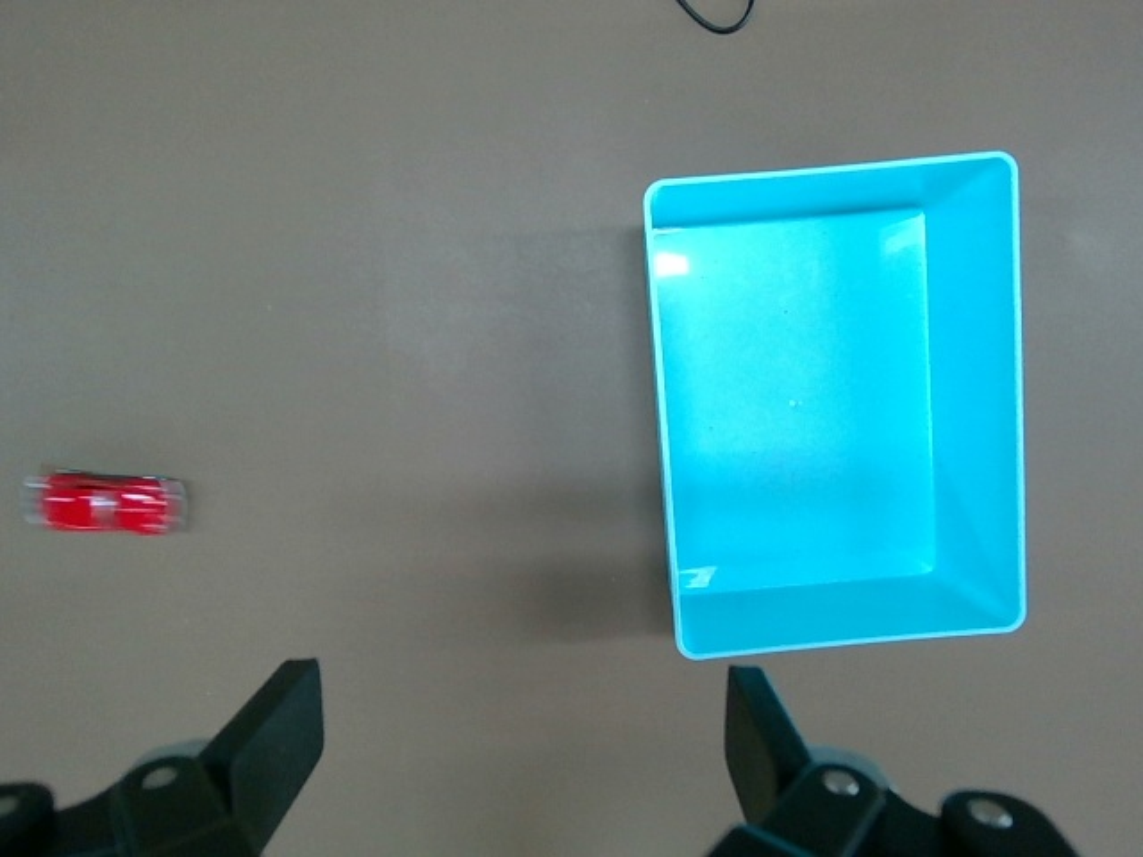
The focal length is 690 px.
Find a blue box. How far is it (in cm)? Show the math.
Pixel: (842, 618)
Opposite edges: (828, 168), (864, 643)
Apparent size = √((864 − 828)² + (643 − 168)²) = 476 px
True size ≈ 31.8 cm
Distance = focal length × true size / apparent size = 690 × 31.8 / 476 = 46.1 cm
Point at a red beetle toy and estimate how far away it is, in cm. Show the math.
Pixel: (108, 506)
Opposite edges: (25, 499), (187, 507)
Apparent size = √((187 − 25)² + (507 − 499)²) = 162 px
True size ≈ 13.4 cm
Distance = focal length × true size / apparent size = 690 × 13.4 / 162 = 57.1 cm
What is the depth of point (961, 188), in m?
0.490
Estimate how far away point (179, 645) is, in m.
0.571
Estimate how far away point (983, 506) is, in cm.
50.0
